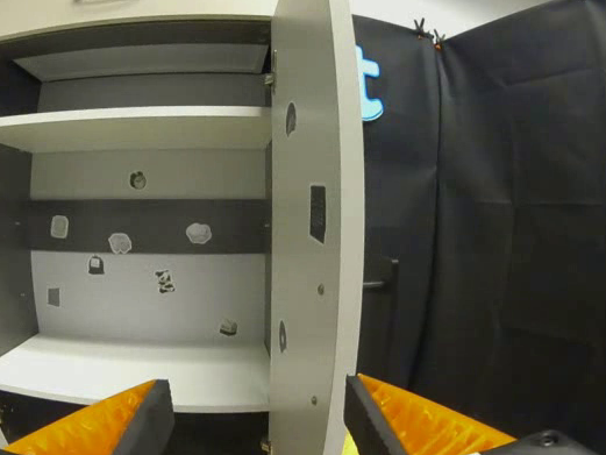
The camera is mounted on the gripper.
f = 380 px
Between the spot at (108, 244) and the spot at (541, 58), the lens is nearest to the spot at (108, 244).
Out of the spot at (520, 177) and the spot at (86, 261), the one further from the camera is the spot at (520, 177).
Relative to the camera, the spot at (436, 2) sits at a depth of 85.4cm.
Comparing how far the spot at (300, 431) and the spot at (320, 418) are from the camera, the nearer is the spot at (320, 418).
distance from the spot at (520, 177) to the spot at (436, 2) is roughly 72.1cm
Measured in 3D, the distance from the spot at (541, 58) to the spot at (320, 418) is 65.4cm.
